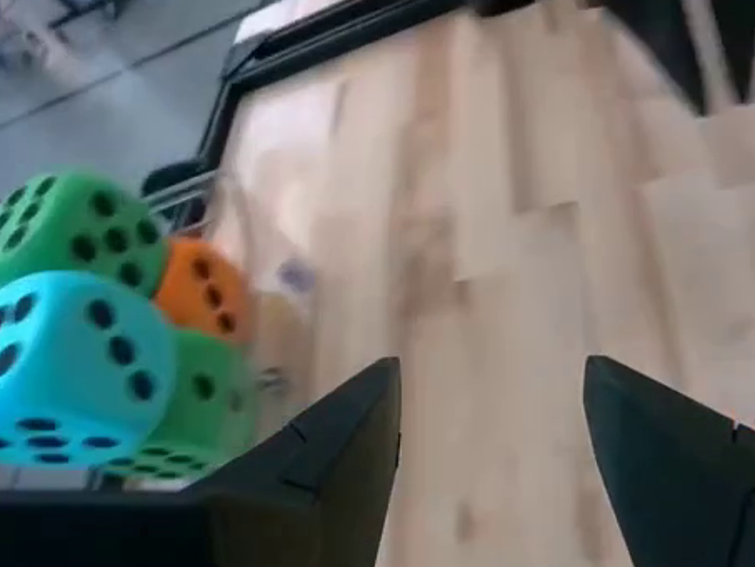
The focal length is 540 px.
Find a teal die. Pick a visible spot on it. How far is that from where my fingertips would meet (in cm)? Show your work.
Where the fingertips would meet: pixel (496, 376), depth ≈ 11.0 cm
Teal die: pixel (50, 387), depth ≈ 24.3 cm
Forward = object depth − fingertip depth = 24.3 − 11.0 = 13.3 cm
Right of the fingertips ≈ -19.0 cm
Down from the fingertips ≈ 2.9 cm
Straight-line distance = √(forward² + right² + down²) = √(13.3² + (-19.0)² + 2.9²) = 23.4 cm
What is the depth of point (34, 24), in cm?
417.0
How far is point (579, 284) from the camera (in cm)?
33.6
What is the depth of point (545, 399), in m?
0.308
